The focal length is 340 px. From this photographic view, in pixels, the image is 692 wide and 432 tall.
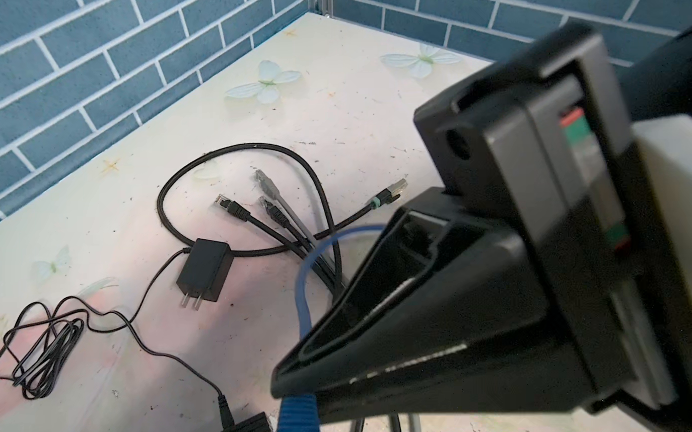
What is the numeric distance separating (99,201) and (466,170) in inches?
17.18

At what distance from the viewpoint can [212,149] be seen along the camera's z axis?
43.7 centimetres

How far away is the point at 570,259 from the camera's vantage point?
0.083m

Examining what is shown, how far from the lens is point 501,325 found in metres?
0.087

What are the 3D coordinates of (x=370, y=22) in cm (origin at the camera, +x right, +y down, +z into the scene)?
(3.9, -34.1, 70.8)

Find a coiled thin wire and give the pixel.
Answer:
(40, 356)

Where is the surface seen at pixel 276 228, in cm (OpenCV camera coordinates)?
(-7.8, 1.4, 35.9)

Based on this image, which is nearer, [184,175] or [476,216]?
[476,216]

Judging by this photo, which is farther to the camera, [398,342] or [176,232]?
[176,232]

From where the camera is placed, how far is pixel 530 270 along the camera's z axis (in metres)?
0.082

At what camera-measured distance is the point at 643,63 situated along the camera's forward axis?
118 mm

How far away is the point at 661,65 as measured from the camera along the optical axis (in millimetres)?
113

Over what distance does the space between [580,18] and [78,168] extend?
0.694m

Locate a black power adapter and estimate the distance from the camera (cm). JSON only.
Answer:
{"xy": [205, 270], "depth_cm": 29.4}

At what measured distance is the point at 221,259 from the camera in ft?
0.992

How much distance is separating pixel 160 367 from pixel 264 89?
1.304 feet

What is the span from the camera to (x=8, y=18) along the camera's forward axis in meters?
0.332

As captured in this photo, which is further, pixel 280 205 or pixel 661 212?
pixel 280 205

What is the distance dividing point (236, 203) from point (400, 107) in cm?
26.3
